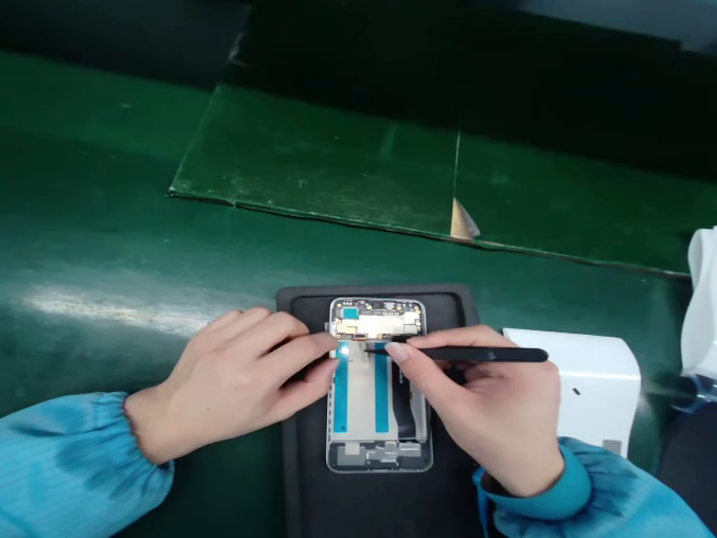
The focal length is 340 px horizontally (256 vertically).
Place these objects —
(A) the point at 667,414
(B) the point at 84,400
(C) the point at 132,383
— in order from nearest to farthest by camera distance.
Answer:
(B) the point at 84,400 < (C) the point at 132,383 < (A) the point at 667,414

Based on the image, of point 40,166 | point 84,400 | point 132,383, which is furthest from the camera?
point 40,166

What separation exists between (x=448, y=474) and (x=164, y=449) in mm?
193

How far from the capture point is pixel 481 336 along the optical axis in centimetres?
21.0

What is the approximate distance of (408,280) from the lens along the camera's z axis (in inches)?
11.77

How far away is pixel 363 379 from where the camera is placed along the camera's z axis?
0.812 feet

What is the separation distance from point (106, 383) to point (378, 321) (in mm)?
214

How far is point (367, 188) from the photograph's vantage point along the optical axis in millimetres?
314

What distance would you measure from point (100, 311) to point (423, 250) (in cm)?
27.5

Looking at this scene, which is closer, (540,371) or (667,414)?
(540,371)

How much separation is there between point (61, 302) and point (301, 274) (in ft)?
0.623

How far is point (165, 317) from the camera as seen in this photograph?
9.58 inches

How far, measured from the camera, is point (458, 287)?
28.5 cm

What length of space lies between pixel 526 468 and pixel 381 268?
197 mm

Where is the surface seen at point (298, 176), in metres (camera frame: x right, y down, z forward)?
(-0.055, -0.109, 0.305)

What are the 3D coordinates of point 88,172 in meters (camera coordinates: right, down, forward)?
(-0.239, -0.114, 0.278)

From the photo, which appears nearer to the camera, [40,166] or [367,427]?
[367,427]

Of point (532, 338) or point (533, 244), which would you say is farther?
point (533, 244)

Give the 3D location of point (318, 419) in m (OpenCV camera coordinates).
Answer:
(-0.029, 0.144, 0.232)

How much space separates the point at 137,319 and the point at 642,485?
1.134 feet

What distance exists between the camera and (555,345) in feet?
0.963

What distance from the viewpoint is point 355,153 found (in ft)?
1.073

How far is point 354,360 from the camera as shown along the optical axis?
250 mm
